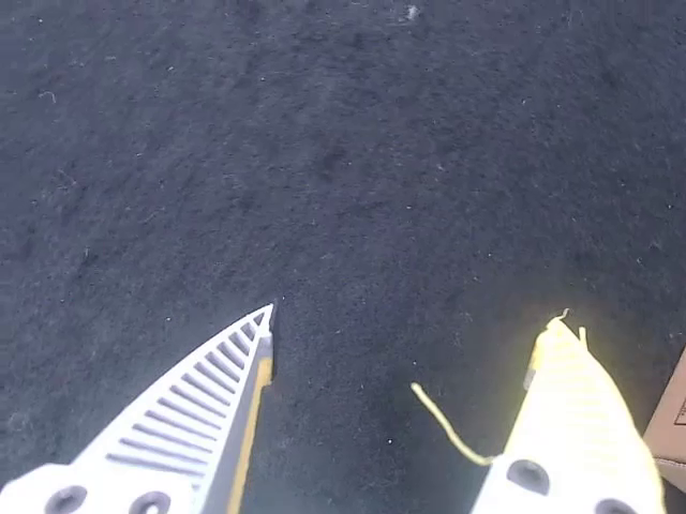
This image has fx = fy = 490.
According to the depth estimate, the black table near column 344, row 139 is 228 mm from the camera.
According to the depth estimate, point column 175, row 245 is 212 mm from the camera.
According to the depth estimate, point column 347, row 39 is 242 mm from the camera.
